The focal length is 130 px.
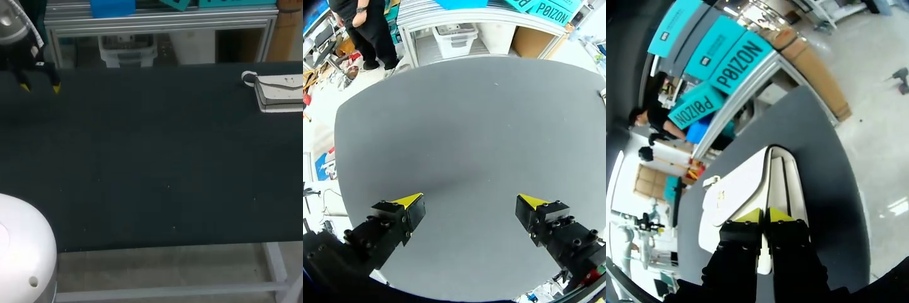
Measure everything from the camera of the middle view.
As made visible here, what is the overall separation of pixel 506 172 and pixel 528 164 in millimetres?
52

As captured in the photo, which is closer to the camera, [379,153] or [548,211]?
[548,211]

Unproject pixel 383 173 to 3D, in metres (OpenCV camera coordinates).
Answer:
(-0.143, 0.044, 0.235)

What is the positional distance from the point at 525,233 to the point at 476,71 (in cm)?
38.2

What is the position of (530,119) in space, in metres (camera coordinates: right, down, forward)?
(0.162, -0.069, 0.248)

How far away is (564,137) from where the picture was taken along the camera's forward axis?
244 mm

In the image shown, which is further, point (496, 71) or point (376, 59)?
point (376, 59)

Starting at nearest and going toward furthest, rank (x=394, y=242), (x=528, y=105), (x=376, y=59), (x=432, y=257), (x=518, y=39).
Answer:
(x=394, y=242)
(x=432, y=257)
(x=528, y=105)
(x=518, y=39)
(x=376, y=59)

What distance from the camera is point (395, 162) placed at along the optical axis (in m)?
0.238

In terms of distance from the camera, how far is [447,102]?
9.88 inches

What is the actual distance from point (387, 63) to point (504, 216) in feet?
4.738

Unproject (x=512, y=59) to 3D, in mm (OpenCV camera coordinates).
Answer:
(147, -248, 268)

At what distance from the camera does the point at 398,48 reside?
101.5 cm

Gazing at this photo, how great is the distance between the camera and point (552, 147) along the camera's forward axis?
0.241 m

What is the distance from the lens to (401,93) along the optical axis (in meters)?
0.255

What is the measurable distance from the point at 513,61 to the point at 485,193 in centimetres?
33.1

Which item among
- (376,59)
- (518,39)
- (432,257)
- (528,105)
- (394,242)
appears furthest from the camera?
(376,59)

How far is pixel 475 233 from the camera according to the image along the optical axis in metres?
0.222

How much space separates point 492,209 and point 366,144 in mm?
286

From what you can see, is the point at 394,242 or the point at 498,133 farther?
the point at 498,133

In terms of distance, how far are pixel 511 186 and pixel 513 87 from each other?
21.8 cm

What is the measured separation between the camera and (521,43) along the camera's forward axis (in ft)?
2.715

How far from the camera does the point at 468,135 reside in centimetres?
24.3
